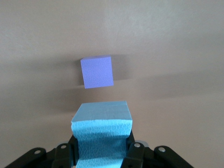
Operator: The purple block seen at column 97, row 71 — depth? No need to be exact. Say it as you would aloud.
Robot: two hundred sixty-seven millimetres
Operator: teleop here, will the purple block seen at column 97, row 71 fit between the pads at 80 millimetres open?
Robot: yes
